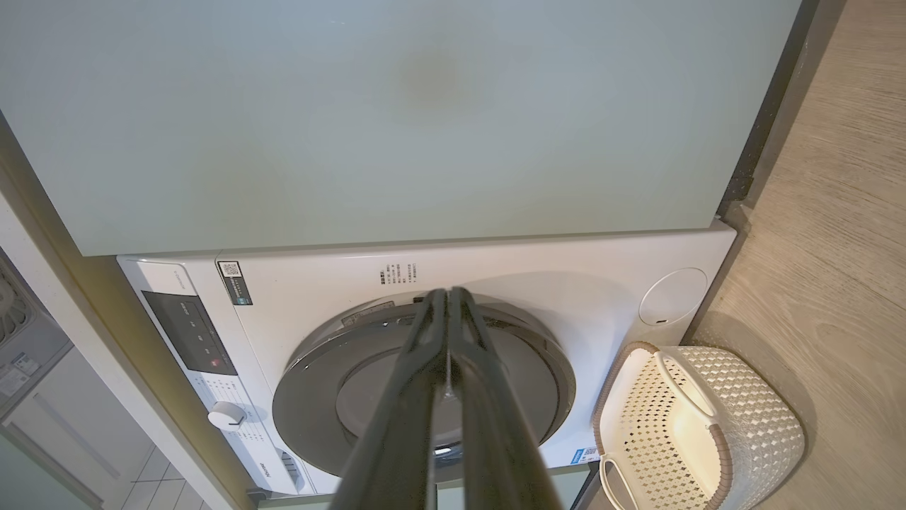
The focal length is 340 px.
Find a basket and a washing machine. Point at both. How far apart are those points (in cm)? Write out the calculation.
Basket: at (699, 438), depth ≈ 55.4 cm
Washing machine: at (284, 321), depth ≈ 42.9 cm
Difference across the image ≈ 66.0 cm
Depth difference = 55.4 − 42.9 = 12.5 cm
Straight-line distance = √(difference across the image² + depth difference²) = √(66.0² + 12.5²) = 67.2 cm
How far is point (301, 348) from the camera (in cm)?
45.4
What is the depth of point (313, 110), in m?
0.309
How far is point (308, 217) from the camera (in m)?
0.361
